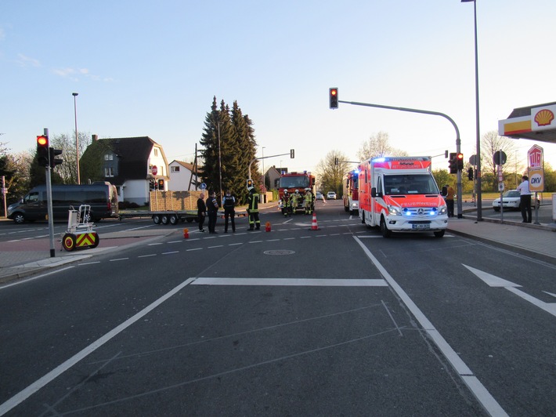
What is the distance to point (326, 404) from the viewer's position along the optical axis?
3287 millimetres

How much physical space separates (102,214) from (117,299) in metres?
25.8

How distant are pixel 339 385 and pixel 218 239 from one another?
12.4 meters

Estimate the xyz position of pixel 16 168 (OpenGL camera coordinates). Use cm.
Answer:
(-3042, 461, -4847)

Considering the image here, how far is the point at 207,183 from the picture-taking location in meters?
53.7

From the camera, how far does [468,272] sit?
332 inches

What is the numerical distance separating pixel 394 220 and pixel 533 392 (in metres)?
10.7

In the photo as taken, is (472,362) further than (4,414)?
Yes

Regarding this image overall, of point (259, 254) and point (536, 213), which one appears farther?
point (536, 213)

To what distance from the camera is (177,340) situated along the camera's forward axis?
474 centimetres

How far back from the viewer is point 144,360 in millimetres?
4207

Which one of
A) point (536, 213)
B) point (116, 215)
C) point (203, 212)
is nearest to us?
point (536, 213)

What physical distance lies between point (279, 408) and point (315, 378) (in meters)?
0.59

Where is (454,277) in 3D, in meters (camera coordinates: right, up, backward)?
(3.39, -1.32, -8.00)

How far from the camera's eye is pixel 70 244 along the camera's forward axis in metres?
13.1

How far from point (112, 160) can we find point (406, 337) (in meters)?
61.8

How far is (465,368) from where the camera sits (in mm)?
3889

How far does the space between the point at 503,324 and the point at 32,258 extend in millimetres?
11718

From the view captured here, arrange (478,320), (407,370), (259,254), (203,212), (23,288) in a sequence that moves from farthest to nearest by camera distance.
1. (203,212)
2. (259,254)
3. (23,288)
4. (478,320)
5. (407,370)

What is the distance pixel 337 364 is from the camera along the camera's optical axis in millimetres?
4023

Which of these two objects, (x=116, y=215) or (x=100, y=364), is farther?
(x=116, y=215)

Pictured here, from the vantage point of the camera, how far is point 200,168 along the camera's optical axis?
55.7 meters

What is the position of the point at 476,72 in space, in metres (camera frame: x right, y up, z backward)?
(9.64, 6.60, -20.20)
